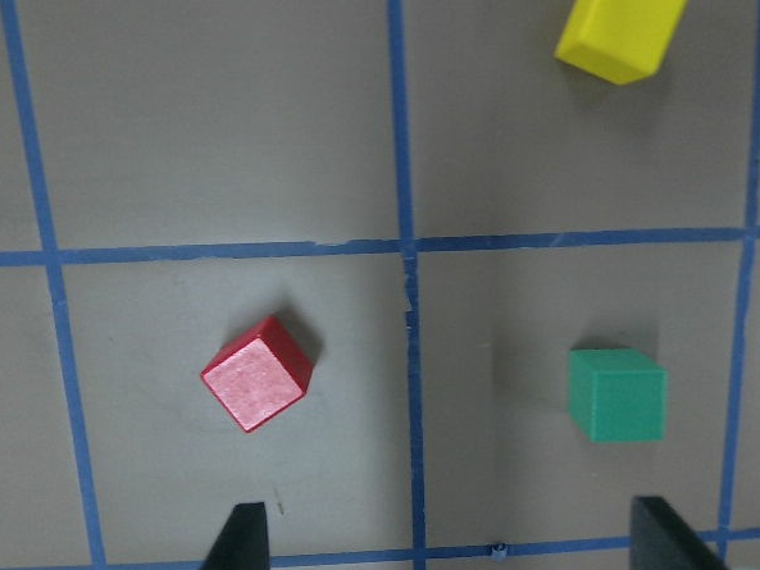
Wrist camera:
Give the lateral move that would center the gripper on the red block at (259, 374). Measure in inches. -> 3.9 inches to the left to line up with the red block at (259, 374).
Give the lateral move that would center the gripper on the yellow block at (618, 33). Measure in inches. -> 4.5 inches to the right to line up with the yellow block at (618, 33).
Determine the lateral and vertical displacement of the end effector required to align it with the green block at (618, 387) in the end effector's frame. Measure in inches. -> To center the green block at (618, 387) on the tool axis, the gripper moves 5.0 inches to the right and 1.0 inches down.
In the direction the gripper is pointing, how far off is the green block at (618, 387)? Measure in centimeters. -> Approx. 22.4 centimeters.
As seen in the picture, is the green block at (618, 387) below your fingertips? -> No.
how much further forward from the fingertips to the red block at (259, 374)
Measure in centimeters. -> Around 20.7 centimeters to go.
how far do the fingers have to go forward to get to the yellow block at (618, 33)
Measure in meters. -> 0.206 meters in the pointing direction.
